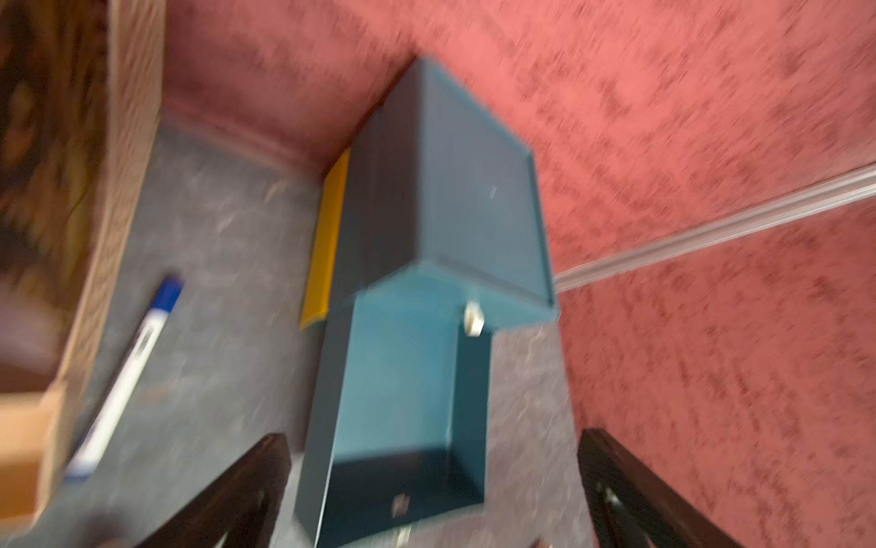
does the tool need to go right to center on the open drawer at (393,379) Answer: no
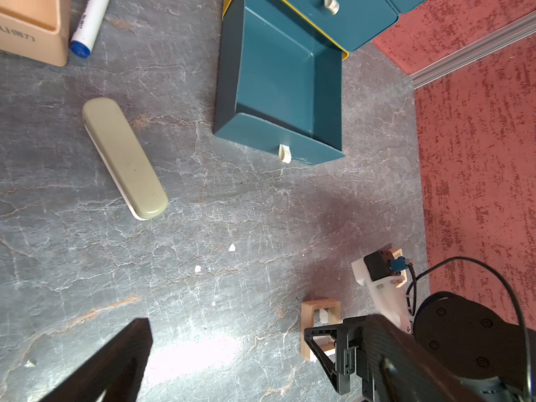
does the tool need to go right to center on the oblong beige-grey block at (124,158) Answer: no
